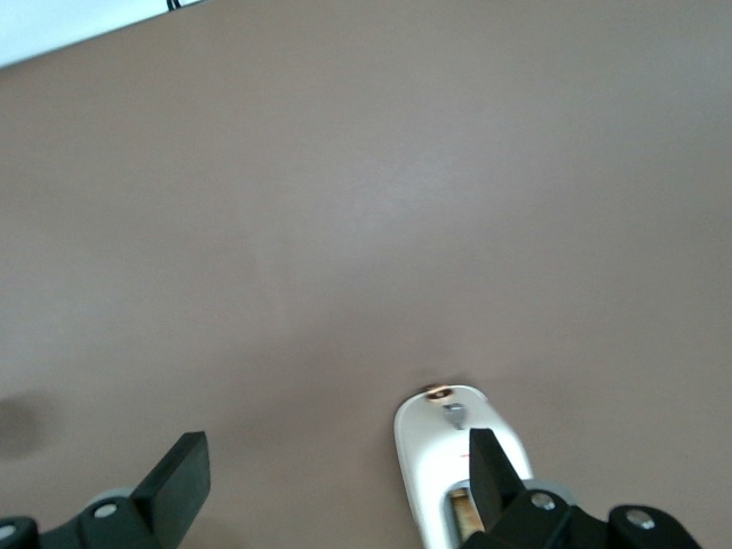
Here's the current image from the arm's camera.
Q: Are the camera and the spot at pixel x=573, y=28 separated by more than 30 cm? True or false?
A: True
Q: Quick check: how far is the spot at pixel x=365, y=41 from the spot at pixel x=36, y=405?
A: approx 69.3 cm
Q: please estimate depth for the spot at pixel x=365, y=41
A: I'd say 60.4 cm.
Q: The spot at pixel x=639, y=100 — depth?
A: Estimated at 62.2 cm.
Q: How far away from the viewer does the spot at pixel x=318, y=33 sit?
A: The spot at pixel x=318, y=33 sits about 60.1 cm away.
